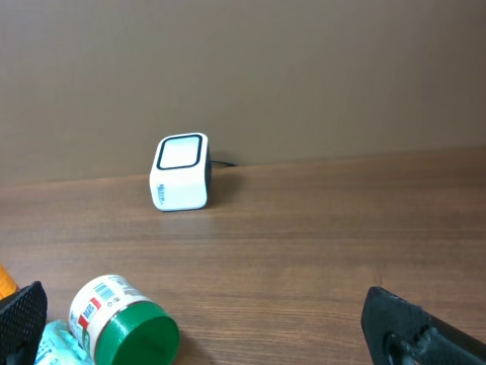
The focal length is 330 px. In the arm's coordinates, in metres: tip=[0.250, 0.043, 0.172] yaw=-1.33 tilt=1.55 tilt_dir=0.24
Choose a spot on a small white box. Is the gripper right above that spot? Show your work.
Small white box: at (182, 173)
Where the gripper would land: below the image
Offset right in the image: about -0.059 m
Offset up in the image: about 0.386 m
Image right, in the arm's axes = (cos(yaw), sin(yaw)) = (cos(-1.33), sin(-1.33)) = (0.238, -0.971)
Image up, in the arm's axes = (-sin(yaw), cos(yaw)) = (0.971, 0.238)
Move = offset right * image right + offset up * image up = -0.059 * (0.238, -0.971) + 0.386 * (0.971, 0.238) = (0.361, 0.149) m
New position = tip + move = (0.250, 0.043) + (0.361, 0.149) = (0.611, 0.192) m
Length of the move = sqrt(0.361^2 + 0.149^2) = 0.391 m
Lined up (within 0.02 m)? 0.391 >= 0.02, so no
